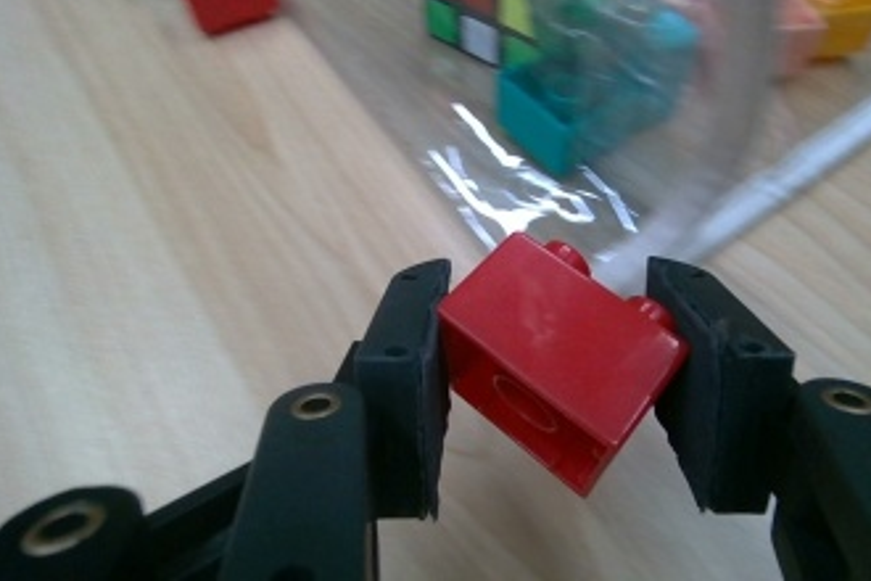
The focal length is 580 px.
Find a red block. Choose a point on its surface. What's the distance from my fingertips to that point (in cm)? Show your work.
Where the fingertips would meet: at (546, 297), depth ≈ 11.2 cm
Red block: at (566, 352), depth ≈ 7.4 cm
Forward = object depth − fingertip depth = 7.4 − 11.2 = -3.8 cm
Right of the fingertips ≈ 0.0 cm
Down from the fingertips ≈ 0.5 cm
Distance = √(forward² + right² + down²) = √((-3.8)² + 0.0² + 0.5²) = 3.8 cm
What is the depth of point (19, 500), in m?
0.123
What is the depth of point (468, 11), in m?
0.198
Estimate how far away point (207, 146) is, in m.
0.184
